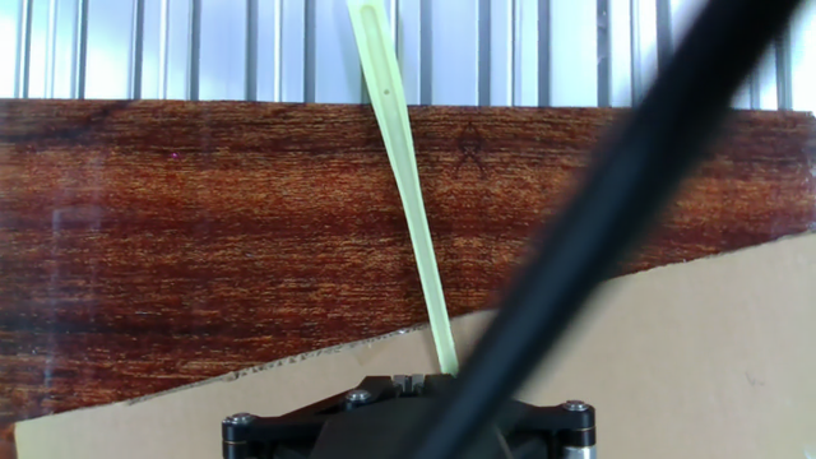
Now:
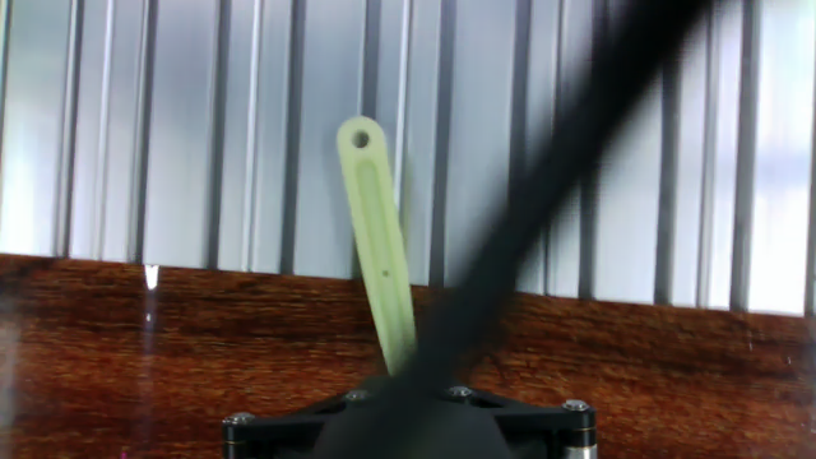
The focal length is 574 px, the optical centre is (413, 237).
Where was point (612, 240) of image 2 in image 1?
[562, 60]
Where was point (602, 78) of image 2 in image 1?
out of view
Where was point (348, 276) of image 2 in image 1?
[358, 99]
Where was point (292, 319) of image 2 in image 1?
[316, 136]
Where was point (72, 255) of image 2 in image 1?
[142, 97]
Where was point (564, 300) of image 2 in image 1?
[527, 108]
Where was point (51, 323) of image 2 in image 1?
[128, 149]
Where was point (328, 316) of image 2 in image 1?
[343, 133]
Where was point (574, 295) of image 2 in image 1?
[535, 104]
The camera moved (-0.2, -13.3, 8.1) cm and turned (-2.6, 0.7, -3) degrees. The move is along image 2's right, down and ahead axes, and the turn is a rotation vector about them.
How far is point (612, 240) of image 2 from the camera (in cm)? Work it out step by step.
Same point in image 1: (562, 60)
Lens distortion: small
Without the rotation = (562, 60) rotated by (2.6, -0.7, 3) degrees = (567, 40)
Shift in y = 40 - 240 = -200 px
Pixels from centre = 40 - 237 = -197 px
Depth = (focal length · move down - pixels from centre · move ahead) / shift = (574 · (-13.3) - (-197) · 8.1) / (-200) = (-7634.2 - (-1595.7)) / (-200) = -6038.5 / (-200) = 30.2 cm
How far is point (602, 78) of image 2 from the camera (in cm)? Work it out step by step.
Same point in image 1: out of view, so can't triangulate
Depth ≈ 30.5 cm
